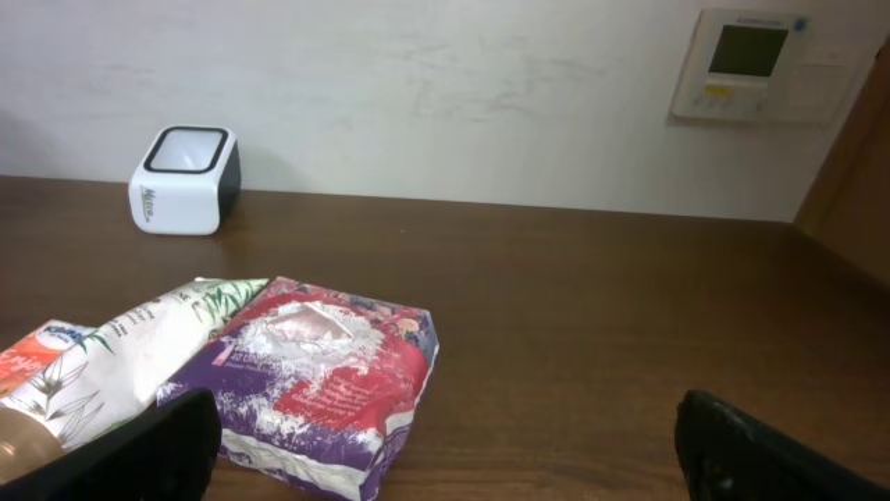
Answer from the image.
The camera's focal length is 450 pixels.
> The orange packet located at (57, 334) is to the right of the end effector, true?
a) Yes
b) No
b
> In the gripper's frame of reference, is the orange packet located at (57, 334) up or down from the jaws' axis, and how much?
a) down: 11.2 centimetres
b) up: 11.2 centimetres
a
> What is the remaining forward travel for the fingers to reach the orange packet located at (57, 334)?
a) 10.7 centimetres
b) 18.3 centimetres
b
